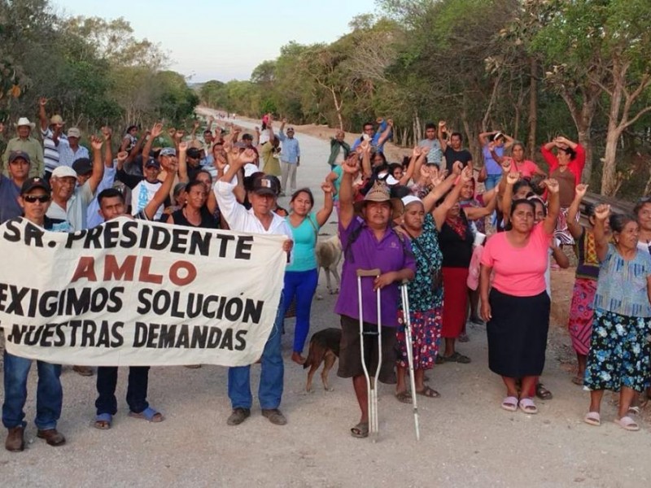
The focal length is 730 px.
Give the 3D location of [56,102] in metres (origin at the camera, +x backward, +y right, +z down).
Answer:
(-28.75, -10.60, -5.57)

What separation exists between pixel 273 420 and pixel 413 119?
29733 millimetres

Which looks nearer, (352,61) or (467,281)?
(467,281)

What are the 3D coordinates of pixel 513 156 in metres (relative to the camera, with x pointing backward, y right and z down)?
(-10.23, 2.63, -1.23)

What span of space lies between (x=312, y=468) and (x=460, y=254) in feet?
9.32

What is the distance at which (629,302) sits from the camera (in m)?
5.68

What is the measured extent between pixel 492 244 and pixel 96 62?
130 feet

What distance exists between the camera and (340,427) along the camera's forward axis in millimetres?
5750

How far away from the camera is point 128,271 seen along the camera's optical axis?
5566mm

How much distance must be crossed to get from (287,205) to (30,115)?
33.2 feet

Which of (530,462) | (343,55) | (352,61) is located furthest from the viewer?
(343,55)

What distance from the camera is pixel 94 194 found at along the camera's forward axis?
6926mm

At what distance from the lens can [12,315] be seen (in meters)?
5.18

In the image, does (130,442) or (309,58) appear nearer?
(130,442)

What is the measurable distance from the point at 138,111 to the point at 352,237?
143 feet

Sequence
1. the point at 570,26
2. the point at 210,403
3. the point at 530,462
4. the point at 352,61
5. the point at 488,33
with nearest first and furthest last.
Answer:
the point at 530,462 < the point at 210,403 < the point at 570,26 < the point at 488,33 < the point at 352,61

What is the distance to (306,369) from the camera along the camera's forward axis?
711 cm

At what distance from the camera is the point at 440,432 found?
5676mm

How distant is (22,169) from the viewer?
7.17m

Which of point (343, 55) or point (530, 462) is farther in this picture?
point (343, 55)

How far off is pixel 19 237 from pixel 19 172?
227cm

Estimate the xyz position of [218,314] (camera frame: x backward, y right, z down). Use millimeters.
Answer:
(-5719, -839, 552)

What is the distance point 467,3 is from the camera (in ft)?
72.8
